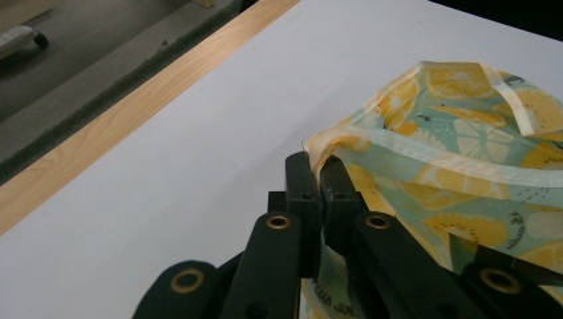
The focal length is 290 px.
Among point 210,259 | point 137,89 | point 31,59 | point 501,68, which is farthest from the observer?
point 31,59

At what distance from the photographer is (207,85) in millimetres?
360

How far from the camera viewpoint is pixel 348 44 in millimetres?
382

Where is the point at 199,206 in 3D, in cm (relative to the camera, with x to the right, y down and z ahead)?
(-7.9, 4.5, 27.7)

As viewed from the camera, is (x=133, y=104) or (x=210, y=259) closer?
(x=210, y=259)

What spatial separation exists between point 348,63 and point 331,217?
12.63 inches

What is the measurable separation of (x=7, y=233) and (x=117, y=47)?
4.626 ft

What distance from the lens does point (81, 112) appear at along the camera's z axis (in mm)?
1203

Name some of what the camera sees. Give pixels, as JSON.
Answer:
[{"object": "cloth", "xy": [465, 133]}]

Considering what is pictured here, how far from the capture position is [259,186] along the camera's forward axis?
28.3 centimetres

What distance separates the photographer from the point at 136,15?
5.078 feet

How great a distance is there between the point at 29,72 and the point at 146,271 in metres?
1.63

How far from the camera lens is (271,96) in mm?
343

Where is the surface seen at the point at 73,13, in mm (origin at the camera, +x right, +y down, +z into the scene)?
(-1157, -810, 1589)

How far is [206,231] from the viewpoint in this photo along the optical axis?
0.26 metres

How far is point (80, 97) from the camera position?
1.25 m

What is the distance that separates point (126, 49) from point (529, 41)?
1.54 metres

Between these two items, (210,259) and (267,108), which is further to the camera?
(267,108)
